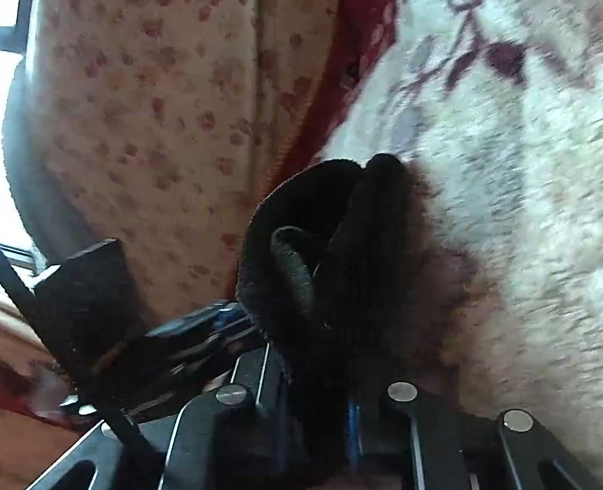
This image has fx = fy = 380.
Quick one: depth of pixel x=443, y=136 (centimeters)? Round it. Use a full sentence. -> The camera is separated from pixel x=443, y=136 by 14cm.
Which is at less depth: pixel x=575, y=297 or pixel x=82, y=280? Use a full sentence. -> Checking pixel x=575, y=297 against pixel x=82, y=280, the one with less depth is pixel x=575, y=297.
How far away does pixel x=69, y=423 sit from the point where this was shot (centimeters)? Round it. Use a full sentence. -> From the viewpoint of this photo, pixel x=69, y=423 is 21cm away.
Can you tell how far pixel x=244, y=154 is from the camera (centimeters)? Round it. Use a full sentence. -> The camera is separated from pixel x=244, y=154 by 46cm.
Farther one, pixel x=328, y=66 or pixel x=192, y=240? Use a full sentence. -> Looking at pixel x=328, y=66 and pixel x=192, y=240, the one further back is pixel x=192, y=240.
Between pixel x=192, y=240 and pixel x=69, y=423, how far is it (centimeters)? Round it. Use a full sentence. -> Measured in 3D, the distance from pixel x=69, y=423 to pixel x=192, y=240 is 39cm.
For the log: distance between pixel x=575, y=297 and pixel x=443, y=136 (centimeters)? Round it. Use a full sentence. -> The direct distance between pixel x=575, y=297 and pixel x=443, y=136 works out to 9cm.
